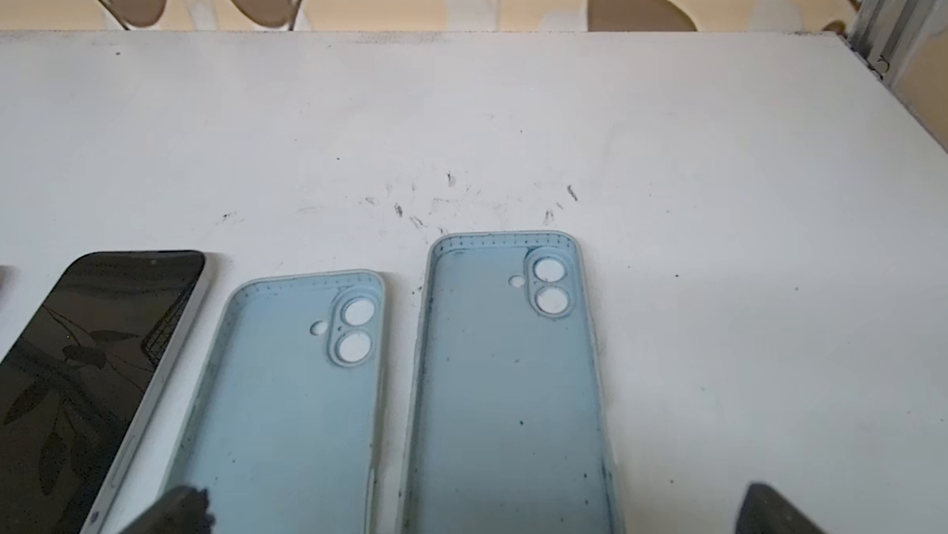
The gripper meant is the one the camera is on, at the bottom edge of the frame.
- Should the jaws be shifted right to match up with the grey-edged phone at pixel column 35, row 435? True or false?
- False.
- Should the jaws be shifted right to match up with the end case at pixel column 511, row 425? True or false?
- True.
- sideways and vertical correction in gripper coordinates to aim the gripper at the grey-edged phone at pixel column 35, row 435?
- 162 mm left, 73 mm down.
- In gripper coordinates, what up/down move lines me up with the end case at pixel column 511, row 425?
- 71 mm down.
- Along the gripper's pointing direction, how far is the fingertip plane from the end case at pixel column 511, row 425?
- Roughly 85 mm.
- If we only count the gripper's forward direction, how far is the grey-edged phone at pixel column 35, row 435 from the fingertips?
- Roughly 85 mm.
